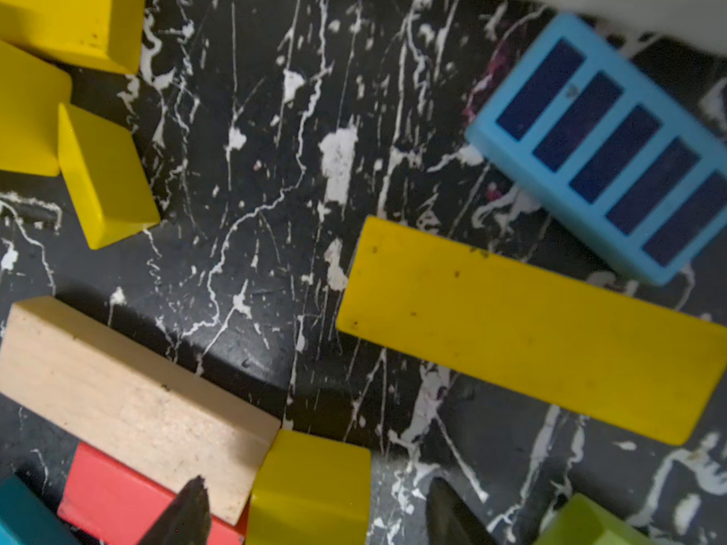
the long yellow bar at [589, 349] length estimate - 9.0 cm
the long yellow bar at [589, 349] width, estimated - 2.9 cm
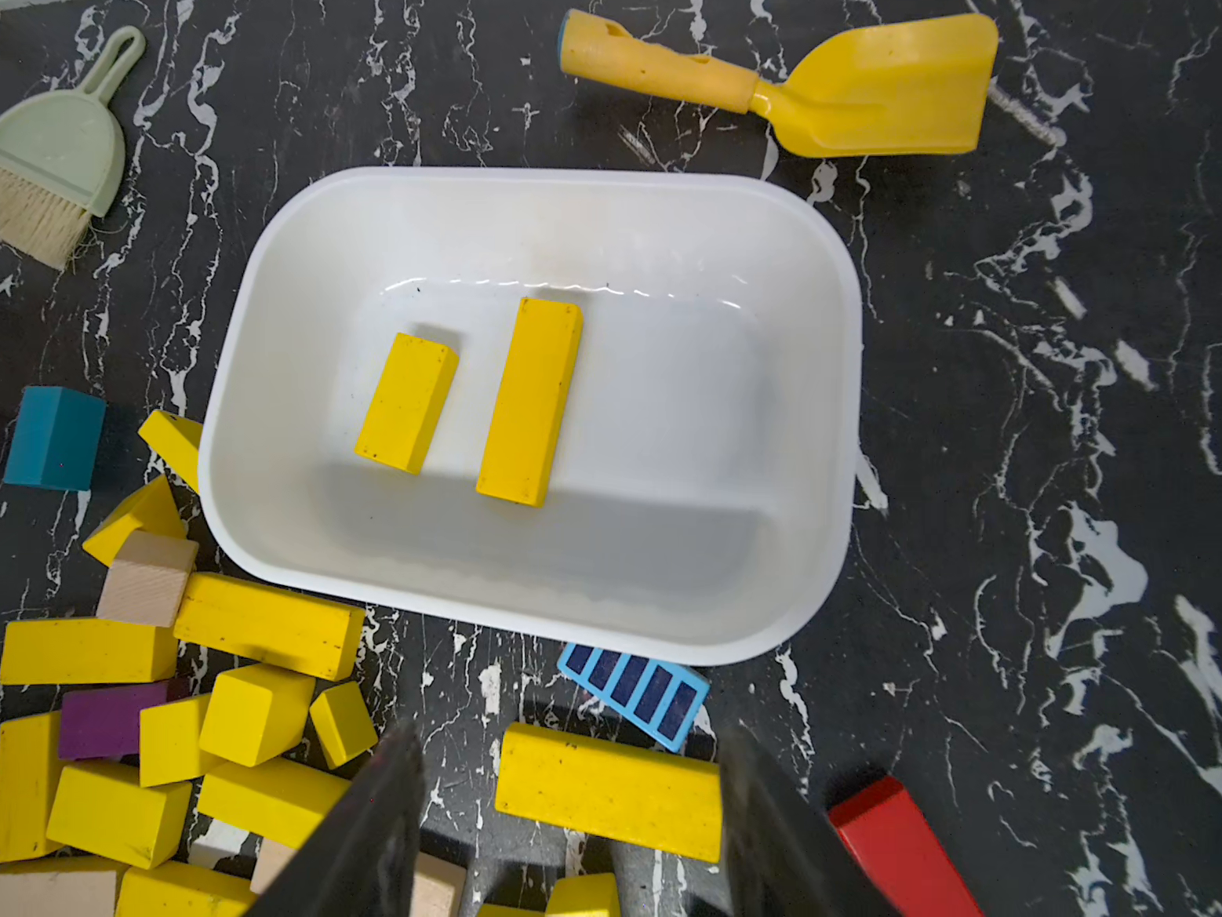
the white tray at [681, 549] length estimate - 24.4 cm
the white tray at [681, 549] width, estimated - 16.2 cm
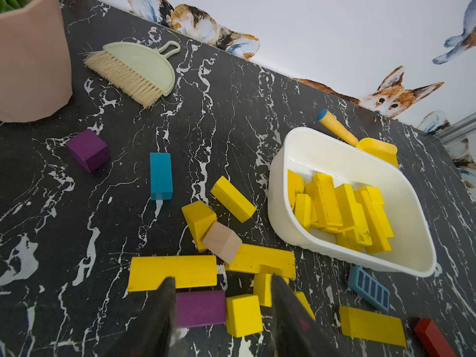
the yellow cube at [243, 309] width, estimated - 3.5 cm
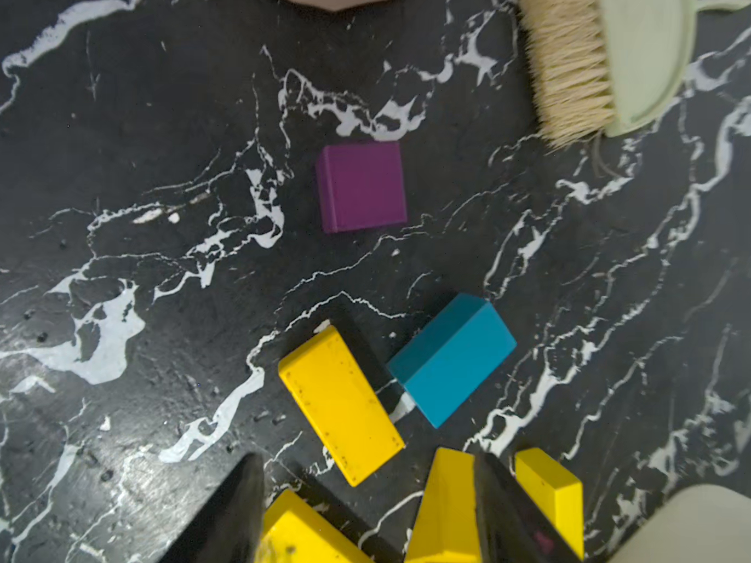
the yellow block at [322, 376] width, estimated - 2.8 cm
